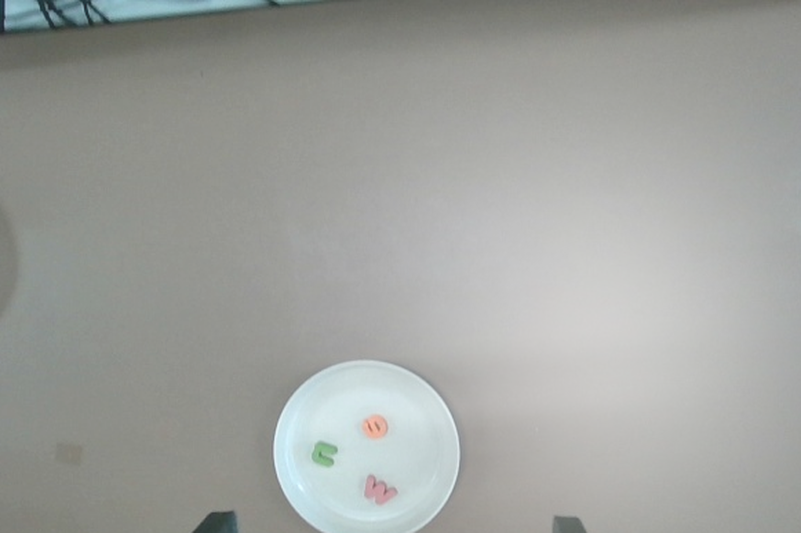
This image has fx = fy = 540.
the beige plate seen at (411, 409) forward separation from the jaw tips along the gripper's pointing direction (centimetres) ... 40.7
